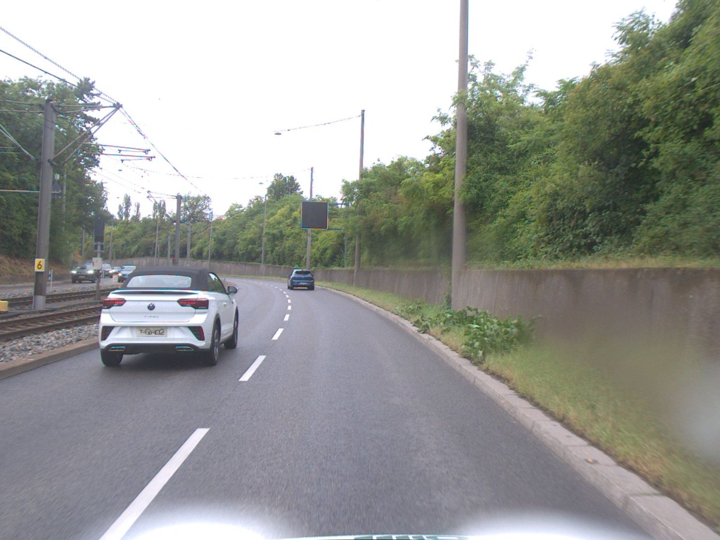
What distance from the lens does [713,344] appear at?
6.88m

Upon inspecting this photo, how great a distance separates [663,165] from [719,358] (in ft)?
13.6

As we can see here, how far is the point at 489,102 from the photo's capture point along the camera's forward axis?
65.1ft

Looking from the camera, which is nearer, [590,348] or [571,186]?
[590,348]

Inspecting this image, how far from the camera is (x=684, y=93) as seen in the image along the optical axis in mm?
9689

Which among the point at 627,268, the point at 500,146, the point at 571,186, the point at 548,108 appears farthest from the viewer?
the point at 500,146

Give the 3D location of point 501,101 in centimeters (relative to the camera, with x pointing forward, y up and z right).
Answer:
(2195, 487, 429)

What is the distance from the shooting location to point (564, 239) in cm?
1502

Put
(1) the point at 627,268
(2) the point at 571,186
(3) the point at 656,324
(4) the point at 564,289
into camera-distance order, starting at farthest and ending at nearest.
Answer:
(2) the point at 571,186, (4) the point at 564,289, (1) the point at 627,268, (3) the point at 656,324

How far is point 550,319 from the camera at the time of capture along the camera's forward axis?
11893 mm

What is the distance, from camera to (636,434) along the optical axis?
5820mm

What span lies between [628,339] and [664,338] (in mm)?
909

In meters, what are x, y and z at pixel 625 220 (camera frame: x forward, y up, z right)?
(12.43, 0.82, 4.58)

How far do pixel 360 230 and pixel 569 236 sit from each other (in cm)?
3494

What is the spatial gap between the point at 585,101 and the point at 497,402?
5.21 metres

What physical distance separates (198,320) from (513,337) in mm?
4754

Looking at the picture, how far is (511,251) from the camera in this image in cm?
1867

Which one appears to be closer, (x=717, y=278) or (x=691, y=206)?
(x=717, y=278)

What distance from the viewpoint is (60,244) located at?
6678 centimetres

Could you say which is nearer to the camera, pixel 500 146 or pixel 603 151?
pixel 603 151

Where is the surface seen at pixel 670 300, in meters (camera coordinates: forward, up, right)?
(7.81, -0.31, 3.36)

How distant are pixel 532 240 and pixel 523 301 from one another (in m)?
3.94

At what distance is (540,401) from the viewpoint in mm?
7913
